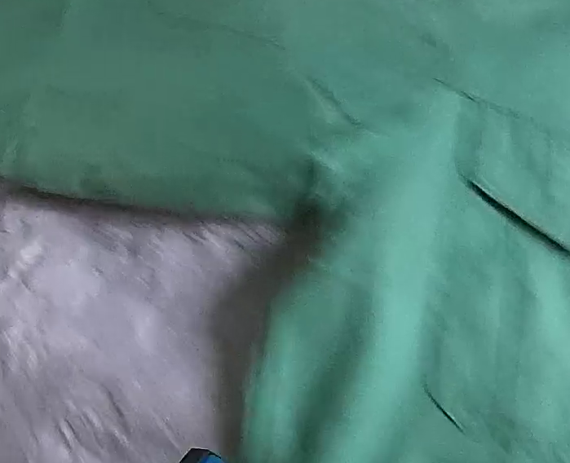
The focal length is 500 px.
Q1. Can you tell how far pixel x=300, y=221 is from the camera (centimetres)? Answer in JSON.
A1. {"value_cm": 22.6}

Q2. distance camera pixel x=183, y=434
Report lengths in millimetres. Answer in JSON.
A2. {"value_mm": 196}

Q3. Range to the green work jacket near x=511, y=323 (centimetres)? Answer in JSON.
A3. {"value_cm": 19.8}

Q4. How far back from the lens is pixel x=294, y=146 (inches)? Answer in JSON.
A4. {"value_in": 9.1}

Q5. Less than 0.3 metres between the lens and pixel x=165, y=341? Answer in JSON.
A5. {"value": true}

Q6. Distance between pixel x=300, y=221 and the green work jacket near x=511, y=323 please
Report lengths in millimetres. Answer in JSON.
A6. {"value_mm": 104}

